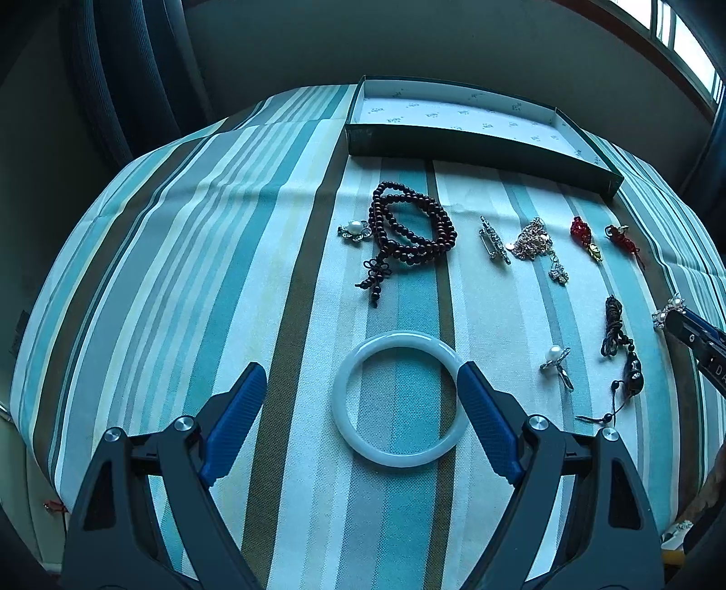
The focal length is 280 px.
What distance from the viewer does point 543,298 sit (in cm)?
15.5

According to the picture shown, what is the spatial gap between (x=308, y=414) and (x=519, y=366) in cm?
11.4

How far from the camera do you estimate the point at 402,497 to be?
0.10 meters

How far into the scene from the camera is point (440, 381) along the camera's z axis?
0.13 metres

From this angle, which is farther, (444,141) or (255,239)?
(444,141)

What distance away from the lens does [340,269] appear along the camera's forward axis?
0.559 ft

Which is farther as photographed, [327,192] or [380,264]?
[327,192]

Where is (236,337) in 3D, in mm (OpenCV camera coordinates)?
(-73, 25, 147)

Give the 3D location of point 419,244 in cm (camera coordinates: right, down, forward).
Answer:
(3.7, -3.2, 17.5)

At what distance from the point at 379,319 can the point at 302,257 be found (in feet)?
0.22

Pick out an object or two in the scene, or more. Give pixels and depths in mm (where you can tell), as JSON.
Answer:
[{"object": "silver pin", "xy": [494, 238], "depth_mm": 169}, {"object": "white jade bangle", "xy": [399, 400]}, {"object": "small pearl brooch", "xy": [354, 230], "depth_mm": 182}]

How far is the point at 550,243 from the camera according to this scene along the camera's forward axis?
179 millimetres

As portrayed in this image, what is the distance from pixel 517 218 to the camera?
0.628 ft

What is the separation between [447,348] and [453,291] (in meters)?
0.04

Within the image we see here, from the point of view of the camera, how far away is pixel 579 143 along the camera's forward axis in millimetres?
265

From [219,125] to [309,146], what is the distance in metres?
0.30

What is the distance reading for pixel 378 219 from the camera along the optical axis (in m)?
0.18

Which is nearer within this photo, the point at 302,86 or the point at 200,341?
the point at 200,341
